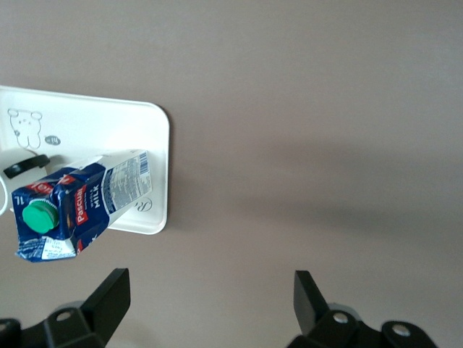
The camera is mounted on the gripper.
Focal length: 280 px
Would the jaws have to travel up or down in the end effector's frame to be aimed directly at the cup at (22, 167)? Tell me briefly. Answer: Move the gripper up.
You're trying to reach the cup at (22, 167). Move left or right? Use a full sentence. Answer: Relative to my fingers, the cup at (22, 167) is on my left.
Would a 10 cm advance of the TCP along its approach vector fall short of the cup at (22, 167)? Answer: Yes.
